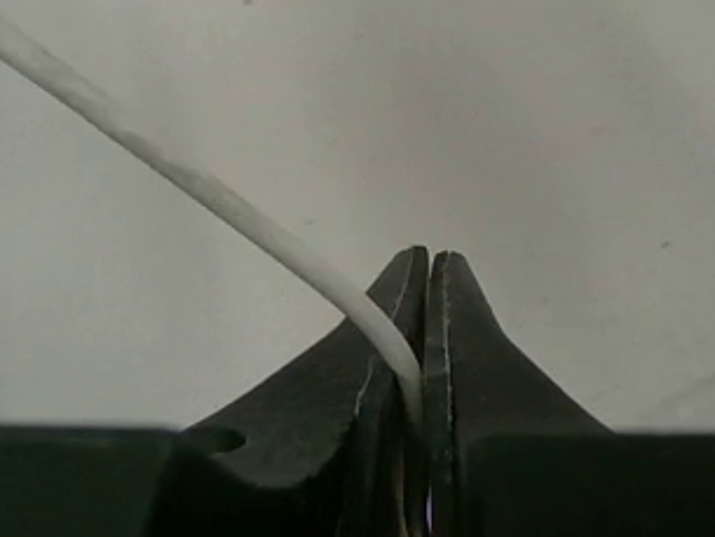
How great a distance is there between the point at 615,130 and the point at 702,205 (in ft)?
0.199

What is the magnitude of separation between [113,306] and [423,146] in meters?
0.184

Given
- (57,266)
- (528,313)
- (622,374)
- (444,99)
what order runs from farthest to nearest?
(57,266), (444,99), (528,313), (622,374)

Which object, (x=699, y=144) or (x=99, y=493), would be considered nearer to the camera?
(x=99, y=493)

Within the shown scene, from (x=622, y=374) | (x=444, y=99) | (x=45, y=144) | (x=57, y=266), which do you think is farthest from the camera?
(x=45, y=144)

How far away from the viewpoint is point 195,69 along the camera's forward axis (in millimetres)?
585

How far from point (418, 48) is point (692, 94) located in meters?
0.162

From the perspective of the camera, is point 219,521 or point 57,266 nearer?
point 219,521

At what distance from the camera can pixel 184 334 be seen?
47.3 cm

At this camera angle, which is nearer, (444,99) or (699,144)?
(699,144)

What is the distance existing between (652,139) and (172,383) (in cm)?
25.5

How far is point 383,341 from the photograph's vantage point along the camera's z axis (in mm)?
105

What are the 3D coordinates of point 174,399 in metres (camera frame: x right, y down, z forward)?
(-0.084, 0.061, 0.454)

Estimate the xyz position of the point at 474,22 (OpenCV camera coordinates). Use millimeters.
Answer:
(65, -136, 496)

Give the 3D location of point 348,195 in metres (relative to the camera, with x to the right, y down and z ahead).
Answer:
(-0.004, -0.037, 0.471)

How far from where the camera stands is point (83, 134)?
59.9 centimetres

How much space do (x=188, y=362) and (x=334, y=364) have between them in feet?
1.225

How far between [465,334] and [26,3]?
70.6cm

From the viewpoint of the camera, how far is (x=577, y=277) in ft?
1.273

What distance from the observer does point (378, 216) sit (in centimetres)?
45.5

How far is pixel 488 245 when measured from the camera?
0.417 meters

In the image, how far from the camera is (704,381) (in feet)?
1.121

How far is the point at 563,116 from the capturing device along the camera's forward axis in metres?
0.436
